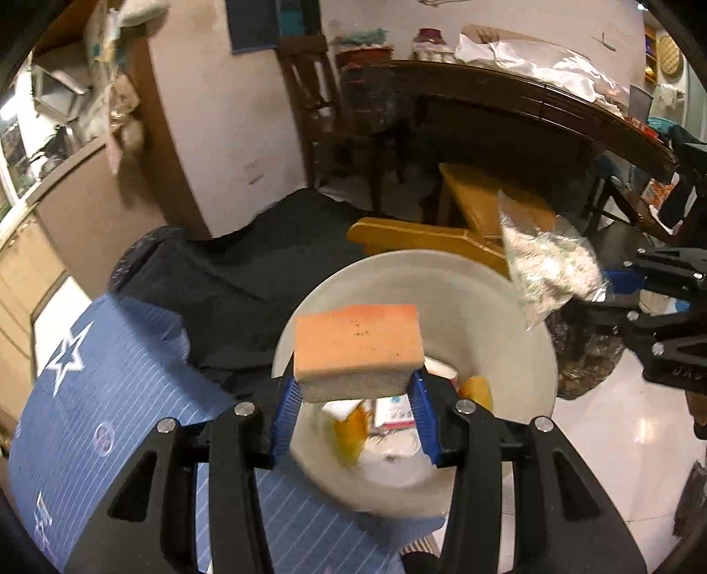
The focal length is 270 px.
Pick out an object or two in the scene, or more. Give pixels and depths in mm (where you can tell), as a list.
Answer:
- dark wooden table (530, 102): 331 mm
- pale tiled floor (618, 424)
- round white plastic bin (537, 349): 215 mm
- rectangular orange sponge (358, 340): 99 mm

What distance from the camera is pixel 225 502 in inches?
1.56

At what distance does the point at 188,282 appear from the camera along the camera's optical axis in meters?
0.699

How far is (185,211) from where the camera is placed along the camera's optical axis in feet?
2.963

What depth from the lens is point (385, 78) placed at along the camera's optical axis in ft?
1.461

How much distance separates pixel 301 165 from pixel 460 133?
100.4cm

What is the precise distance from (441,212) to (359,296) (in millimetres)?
590

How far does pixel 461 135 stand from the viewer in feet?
1.839

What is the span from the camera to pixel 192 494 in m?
0.050

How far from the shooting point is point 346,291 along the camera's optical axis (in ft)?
0.900

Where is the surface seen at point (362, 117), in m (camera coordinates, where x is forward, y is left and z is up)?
(1.310, -0.035, 0.991)

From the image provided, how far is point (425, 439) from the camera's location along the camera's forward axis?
0.076m

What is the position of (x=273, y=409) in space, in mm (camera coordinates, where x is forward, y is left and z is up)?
(76, 26, -37)

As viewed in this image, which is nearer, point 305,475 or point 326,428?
point 305,475

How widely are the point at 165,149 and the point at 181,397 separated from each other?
0.905 meters

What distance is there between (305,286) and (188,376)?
0.495 metres

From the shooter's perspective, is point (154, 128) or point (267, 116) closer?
point (154, 128)

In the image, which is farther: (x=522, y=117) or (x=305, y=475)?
(x=522, y=117)
